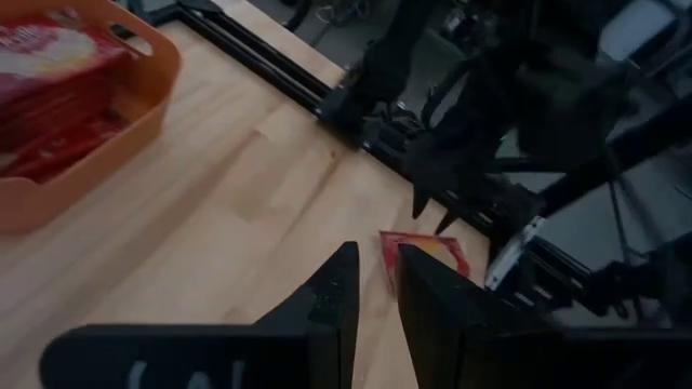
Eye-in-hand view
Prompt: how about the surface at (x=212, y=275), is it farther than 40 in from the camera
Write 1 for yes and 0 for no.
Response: 0

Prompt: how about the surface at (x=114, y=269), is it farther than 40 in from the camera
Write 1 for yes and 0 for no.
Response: 0

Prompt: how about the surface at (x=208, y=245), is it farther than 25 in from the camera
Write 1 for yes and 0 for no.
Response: 0

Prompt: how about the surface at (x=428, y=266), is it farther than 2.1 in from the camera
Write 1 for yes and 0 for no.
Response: 1

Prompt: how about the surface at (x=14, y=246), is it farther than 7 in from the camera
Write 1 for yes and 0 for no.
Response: 1

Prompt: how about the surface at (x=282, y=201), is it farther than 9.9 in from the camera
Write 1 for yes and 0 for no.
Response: 1

